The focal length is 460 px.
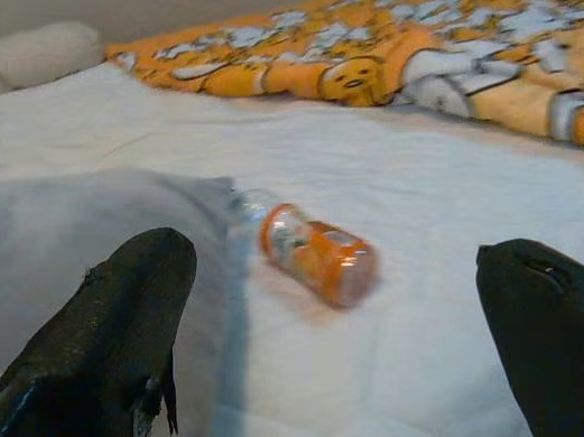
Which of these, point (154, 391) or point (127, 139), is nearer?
point (154, 391)

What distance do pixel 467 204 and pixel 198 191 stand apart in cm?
27.4

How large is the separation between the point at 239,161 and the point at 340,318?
12.57 inches

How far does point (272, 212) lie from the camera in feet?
1.35

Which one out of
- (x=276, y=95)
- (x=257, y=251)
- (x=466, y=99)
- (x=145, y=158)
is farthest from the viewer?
(x=276, y=95)

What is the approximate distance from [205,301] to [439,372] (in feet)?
0.57

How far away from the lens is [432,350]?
33.8 centimetres

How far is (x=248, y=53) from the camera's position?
100.0cm

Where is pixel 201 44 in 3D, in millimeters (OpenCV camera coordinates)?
(-220, -420, 1116)

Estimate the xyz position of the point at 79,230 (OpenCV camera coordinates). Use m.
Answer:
(-0.126, 0.007, 0.272)

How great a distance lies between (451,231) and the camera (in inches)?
17.26

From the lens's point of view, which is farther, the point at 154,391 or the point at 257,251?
the point at 257,251

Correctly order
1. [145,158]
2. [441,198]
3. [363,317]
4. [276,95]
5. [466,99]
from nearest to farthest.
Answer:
[363,317] < [441,198] < [466,99] < [145,158] < [276,95]

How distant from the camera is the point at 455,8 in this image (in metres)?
1.07

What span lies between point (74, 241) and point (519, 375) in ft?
0.81

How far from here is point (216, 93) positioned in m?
0.84

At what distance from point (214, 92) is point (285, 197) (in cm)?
40.4

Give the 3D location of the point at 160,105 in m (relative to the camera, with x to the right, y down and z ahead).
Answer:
(-0.240, -0.205, 0.844)

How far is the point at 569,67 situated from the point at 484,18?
17.01 inches

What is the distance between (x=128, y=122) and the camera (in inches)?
31.44

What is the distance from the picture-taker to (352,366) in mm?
328

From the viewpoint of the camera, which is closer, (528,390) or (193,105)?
(528,390)

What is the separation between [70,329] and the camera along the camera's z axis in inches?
2.50
